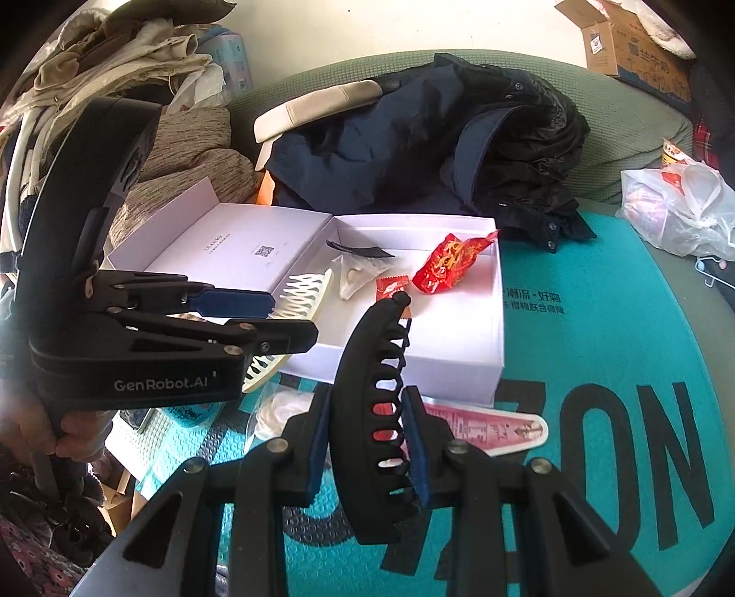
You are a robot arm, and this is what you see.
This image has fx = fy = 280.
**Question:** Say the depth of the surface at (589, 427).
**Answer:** ~16.3 centimetres

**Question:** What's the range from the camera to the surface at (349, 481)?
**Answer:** ~8.0 centimetres

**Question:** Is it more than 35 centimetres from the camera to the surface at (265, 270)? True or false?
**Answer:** False

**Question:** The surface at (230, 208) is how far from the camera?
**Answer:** ~38.2 centimetres

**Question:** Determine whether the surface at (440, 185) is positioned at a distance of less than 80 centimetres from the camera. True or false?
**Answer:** True

